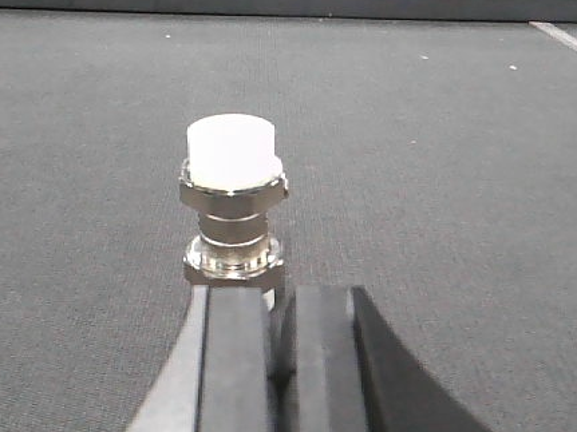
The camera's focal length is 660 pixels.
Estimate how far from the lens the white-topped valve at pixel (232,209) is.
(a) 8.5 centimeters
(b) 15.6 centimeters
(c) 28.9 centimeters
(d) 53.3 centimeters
(c)

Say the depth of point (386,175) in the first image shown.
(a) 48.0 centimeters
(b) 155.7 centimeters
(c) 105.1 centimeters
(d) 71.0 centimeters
(a)

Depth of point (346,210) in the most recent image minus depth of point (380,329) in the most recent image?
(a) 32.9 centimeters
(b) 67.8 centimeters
(a)

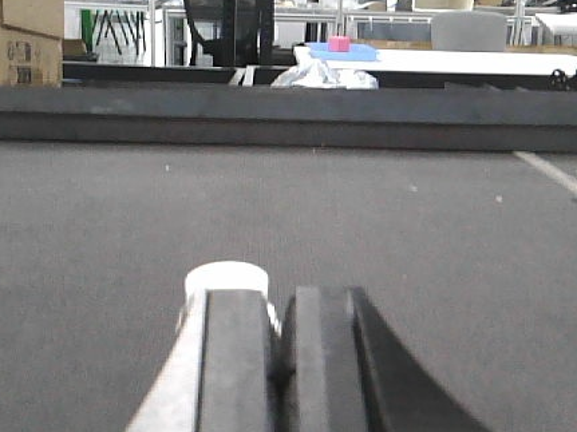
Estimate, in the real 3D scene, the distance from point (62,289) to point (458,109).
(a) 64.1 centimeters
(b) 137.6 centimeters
(a)

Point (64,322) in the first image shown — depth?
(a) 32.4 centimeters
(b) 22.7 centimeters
(a)

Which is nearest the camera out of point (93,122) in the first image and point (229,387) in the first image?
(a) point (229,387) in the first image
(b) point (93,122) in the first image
(a)

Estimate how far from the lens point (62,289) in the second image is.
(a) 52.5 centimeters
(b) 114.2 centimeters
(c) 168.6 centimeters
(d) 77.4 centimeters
(a)

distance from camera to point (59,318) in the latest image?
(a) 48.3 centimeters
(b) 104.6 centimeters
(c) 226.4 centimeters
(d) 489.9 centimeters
(a)

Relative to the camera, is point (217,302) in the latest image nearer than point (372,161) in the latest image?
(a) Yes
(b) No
(a)

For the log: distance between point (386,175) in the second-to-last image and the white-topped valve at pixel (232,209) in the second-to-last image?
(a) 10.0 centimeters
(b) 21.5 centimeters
(b)

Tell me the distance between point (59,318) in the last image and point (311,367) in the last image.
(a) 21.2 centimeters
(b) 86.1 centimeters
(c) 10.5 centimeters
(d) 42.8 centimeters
(d)

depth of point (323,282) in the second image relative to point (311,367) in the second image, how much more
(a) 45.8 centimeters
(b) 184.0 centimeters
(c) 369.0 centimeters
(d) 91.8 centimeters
(a)

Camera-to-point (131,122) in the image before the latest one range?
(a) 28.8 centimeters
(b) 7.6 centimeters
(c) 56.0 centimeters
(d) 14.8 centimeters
(c)

